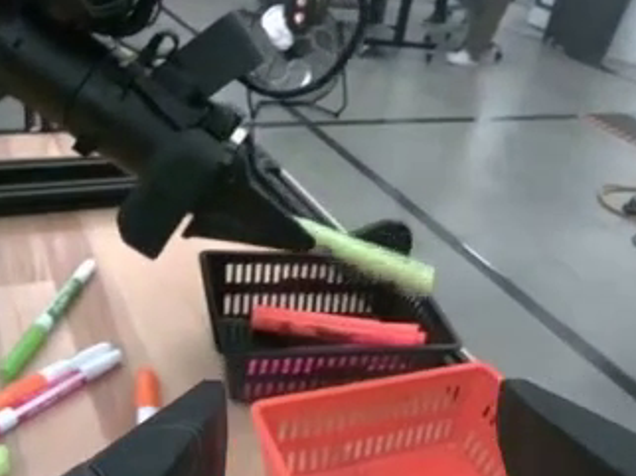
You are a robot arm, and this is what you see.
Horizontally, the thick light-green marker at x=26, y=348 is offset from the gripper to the left.
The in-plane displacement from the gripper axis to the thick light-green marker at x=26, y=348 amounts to 7 in left and 5 in down.
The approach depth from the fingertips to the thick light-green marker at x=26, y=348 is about 11 in.
